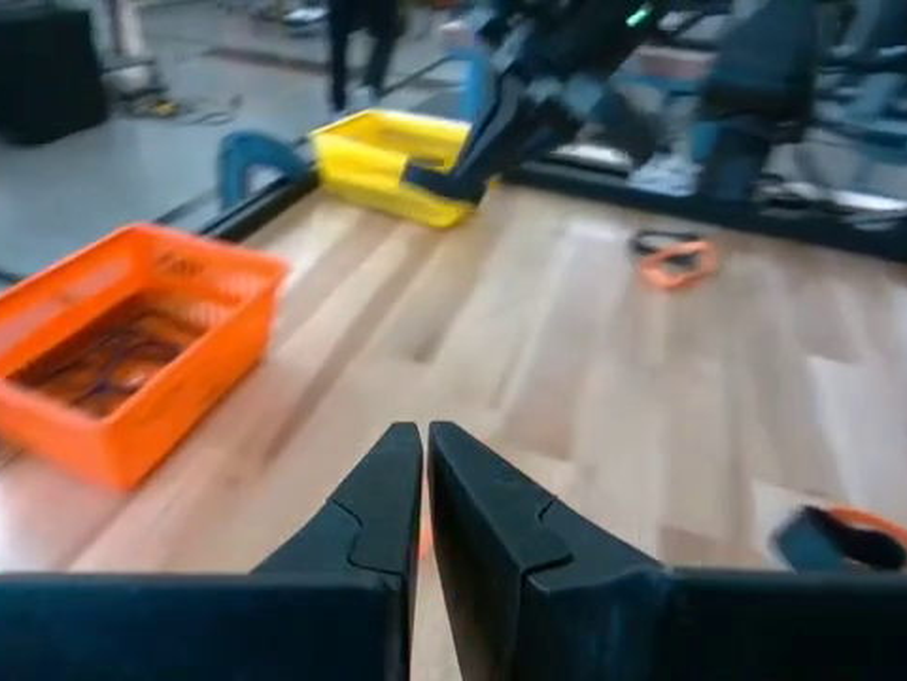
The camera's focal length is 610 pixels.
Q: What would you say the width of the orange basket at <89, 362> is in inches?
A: About 5.8 inches.
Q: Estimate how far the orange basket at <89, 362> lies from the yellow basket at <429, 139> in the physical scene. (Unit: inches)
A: About 15.5 inches.
